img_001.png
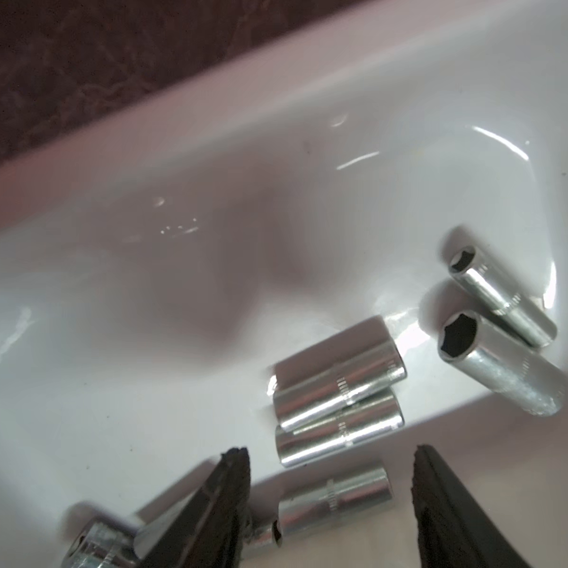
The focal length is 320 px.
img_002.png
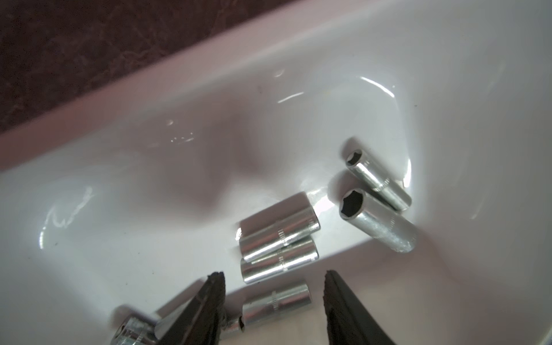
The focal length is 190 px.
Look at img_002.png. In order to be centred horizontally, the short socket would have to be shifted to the left.
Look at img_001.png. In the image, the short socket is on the right.
